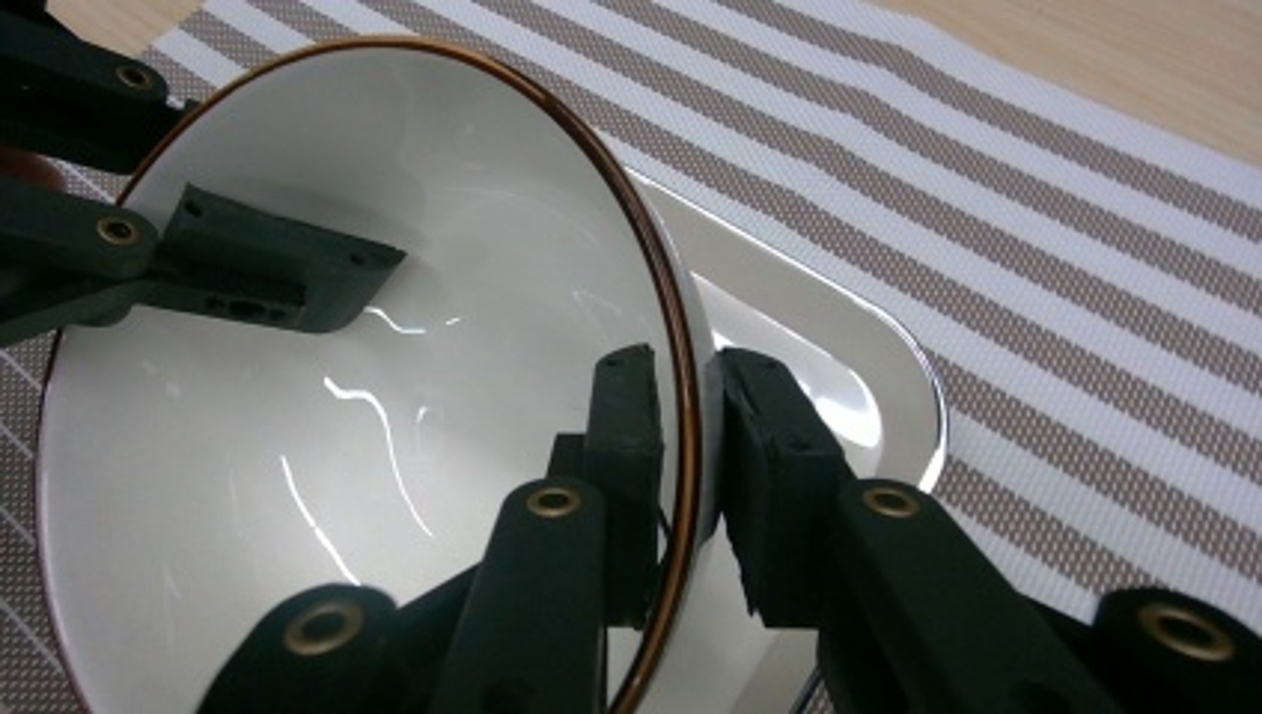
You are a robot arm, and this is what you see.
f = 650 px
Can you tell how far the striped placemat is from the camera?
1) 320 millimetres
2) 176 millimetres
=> 2)
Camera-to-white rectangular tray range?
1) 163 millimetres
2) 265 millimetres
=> 1)
